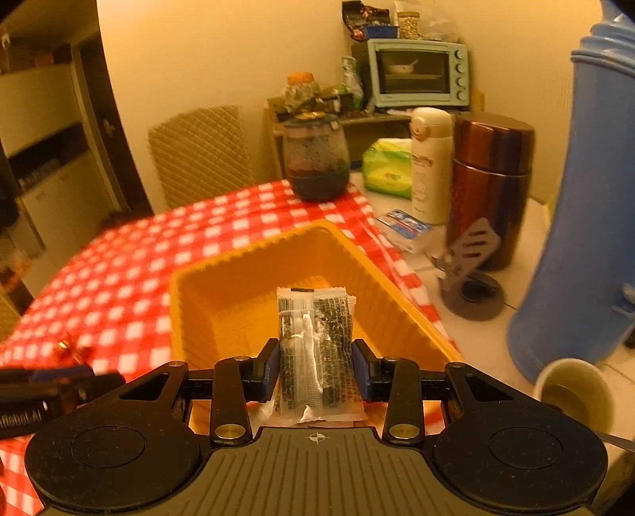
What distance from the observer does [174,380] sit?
76 mm

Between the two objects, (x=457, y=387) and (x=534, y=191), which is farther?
(x=534, y=191)

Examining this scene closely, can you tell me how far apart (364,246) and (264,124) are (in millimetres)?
1112

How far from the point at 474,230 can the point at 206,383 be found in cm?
31.1

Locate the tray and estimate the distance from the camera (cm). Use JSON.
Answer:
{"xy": [222, 274], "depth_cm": 34.8}

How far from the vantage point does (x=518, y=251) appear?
37.7 cm

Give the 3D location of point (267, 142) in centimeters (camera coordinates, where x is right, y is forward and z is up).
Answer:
(-23.5, 130.2, 62.6)

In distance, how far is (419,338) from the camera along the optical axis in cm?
22.9

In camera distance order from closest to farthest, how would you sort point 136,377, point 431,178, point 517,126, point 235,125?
1. point 517,126
2. point 136,377
3. point 431,178
4. point 235,125

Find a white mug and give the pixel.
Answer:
(576, 393)

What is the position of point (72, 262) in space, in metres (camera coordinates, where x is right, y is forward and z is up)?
(-0.624, 0.570, 0.032)

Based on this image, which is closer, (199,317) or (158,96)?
(199,317)

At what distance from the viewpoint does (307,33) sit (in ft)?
3.337

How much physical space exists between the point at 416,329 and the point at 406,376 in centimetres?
15.9

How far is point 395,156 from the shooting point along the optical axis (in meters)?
0.522

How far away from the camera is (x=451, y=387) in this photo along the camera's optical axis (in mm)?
76

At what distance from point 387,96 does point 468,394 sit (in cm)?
119.7

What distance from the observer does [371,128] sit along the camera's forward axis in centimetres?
120.9

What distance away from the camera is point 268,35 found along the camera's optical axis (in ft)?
3.281
